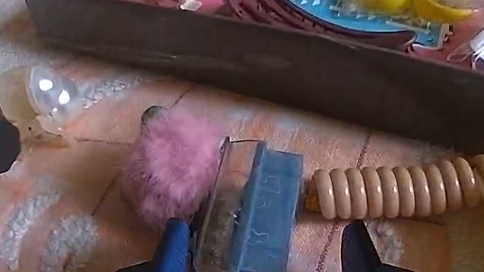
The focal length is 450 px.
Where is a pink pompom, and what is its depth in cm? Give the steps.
Pixel: (172, 172)
Edges: (149, 225), (192, 112)
Size in pixels = √((192 - 149)² + (225 - 112)²) = 121 px
True size ≈ 3.7 cm
Distance from the camera = focal length · true size / size in pixels = 450 · 3.7 / 121 = 13.8 cm
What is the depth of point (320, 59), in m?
0.162
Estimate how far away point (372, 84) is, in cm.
16.0
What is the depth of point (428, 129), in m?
0.162
